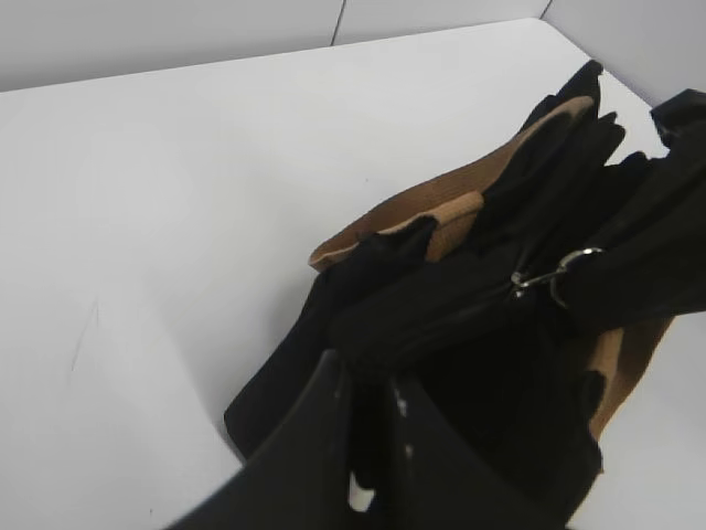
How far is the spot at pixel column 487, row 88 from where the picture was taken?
0.623 meters.

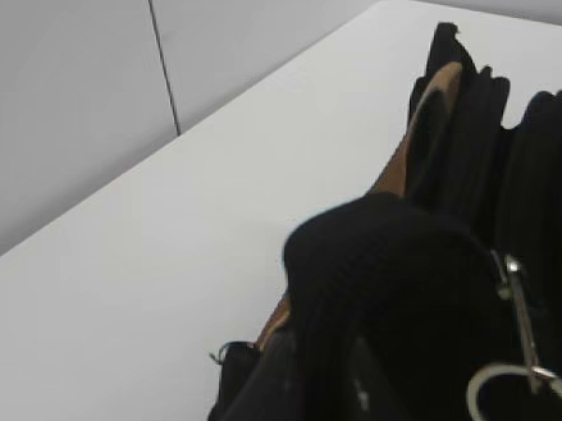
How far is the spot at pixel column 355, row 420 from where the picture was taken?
0.086 meters.

